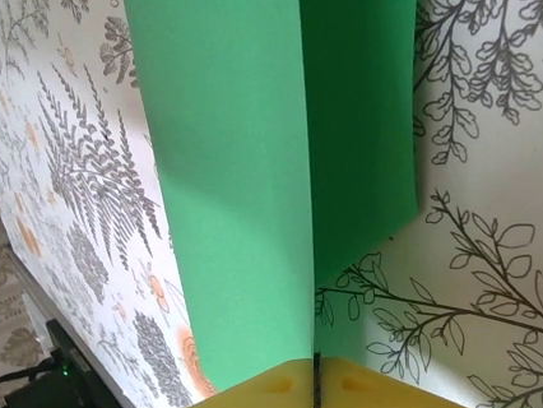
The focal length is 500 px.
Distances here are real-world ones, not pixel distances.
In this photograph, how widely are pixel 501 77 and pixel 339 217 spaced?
0.034 m

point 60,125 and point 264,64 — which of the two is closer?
point 264,64

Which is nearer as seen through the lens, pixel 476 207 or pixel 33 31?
pixel 476 207

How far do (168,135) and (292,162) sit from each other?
2.05 inches

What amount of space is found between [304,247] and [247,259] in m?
0.026

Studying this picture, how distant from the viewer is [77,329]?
17.72 inches

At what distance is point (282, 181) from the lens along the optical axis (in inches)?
3.45

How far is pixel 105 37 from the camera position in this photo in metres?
0.167

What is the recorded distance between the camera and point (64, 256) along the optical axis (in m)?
0.369

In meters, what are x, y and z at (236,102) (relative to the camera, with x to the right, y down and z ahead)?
(-0.006, -0.019, 0.092)

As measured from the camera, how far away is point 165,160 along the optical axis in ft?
0.435

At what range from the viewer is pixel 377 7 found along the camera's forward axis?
0.068 metres

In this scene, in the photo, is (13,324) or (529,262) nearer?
(529,262)

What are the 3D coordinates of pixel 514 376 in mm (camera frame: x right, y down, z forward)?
(40, 29, 80)

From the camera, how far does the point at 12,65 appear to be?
0.957ft

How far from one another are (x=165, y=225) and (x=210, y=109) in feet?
0.299

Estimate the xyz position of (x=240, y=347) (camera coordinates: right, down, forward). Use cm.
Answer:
(-0.8, 3.9, 13.7)

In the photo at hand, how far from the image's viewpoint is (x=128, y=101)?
170mm

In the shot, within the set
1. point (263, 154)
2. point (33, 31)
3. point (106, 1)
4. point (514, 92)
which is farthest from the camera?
point (33, 31)

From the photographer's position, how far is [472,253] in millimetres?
78

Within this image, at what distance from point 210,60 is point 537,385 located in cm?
8.0

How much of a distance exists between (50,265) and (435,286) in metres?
0.415

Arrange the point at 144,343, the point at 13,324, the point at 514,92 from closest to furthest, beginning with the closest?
the point at 514,92 < the point at 144,343 < the point at 13,324
